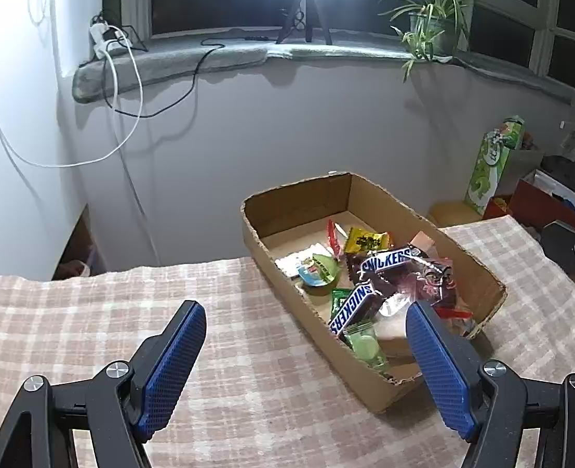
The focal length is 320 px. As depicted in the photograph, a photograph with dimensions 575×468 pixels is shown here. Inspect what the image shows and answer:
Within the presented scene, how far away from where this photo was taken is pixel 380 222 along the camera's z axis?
15.05 inches

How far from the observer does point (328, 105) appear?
650 millimetres

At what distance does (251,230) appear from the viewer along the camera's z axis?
0.307 m

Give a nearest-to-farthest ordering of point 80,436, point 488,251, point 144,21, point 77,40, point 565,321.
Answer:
point 80,436, point 565,321, point 488,251, point 77,40, point 144,21

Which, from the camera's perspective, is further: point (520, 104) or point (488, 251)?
point (520, 104)

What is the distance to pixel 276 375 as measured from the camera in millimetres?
252

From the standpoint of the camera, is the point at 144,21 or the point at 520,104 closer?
the point at 520,104

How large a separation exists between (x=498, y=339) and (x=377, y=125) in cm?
56.9

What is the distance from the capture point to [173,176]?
26.81 inches

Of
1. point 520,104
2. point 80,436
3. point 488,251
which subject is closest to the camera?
point 80,436

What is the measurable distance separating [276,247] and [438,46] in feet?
2.040

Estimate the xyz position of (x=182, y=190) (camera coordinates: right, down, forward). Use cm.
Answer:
(-24.3, -9.8, 70.7)

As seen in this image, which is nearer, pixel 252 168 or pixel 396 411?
pixel 396 411

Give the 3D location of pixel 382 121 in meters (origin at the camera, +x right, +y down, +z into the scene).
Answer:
(0.221, -0.264, 0.696)

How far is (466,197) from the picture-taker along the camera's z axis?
89.7 centimetres

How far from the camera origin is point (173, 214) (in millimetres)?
738

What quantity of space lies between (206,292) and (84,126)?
1.692 feet

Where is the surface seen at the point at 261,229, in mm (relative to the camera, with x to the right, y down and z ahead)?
(-31, -6, 379)

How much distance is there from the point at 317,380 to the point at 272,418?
50mm

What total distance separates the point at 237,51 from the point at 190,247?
0.489 meters

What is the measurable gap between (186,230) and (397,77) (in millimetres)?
625

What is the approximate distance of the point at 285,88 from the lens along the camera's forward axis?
61.3cm

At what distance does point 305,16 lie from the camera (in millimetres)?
592
